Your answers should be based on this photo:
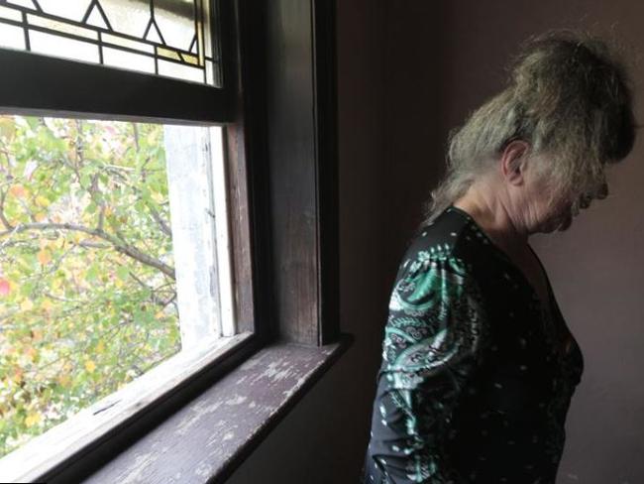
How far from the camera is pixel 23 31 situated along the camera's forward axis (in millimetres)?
536

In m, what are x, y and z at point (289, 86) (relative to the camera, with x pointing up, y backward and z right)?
(0.30, -0.94, -0.06)

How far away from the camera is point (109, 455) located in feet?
2.16

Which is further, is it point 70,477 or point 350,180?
point 350,180

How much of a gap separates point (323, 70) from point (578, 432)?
4.35 feet

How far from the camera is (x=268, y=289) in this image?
1.03 m

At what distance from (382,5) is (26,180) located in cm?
111

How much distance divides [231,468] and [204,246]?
0.43 metres

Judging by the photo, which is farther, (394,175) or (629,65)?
(394,175)

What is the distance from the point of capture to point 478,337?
2.21ft

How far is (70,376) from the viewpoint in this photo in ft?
2.17

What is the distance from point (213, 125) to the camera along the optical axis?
89 cm

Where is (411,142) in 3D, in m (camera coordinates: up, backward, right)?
(0.30, -1.44, 0.27)

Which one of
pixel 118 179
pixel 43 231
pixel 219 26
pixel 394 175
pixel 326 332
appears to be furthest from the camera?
pixel 394 175

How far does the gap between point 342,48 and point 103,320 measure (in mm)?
781

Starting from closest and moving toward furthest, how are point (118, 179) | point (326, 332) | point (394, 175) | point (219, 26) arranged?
point (118, 179) < point (219, 26) < point (326, 332) < point (394, 175)

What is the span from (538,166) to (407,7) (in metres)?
0.82

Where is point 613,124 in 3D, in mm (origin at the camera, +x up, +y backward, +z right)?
(180, -743, 447)

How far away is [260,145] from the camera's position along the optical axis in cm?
97

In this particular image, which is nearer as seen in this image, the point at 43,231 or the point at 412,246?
the point at 43,231

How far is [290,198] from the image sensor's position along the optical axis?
984 millimetres

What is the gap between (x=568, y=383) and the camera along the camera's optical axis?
843mm

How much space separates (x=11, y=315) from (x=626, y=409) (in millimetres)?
1580
